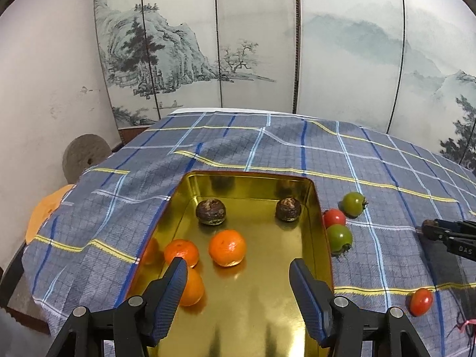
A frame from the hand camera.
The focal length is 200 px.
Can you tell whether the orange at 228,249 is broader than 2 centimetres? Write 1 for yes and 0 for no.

1

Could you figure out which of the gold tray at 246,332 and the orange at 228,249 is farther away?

The orange lies farther out.

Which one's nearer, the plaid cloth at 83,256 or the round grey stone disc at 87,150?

It's the plaid cloth.

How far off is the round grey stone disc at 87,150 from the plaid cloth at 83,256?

Roughly 144.8 centimetres.

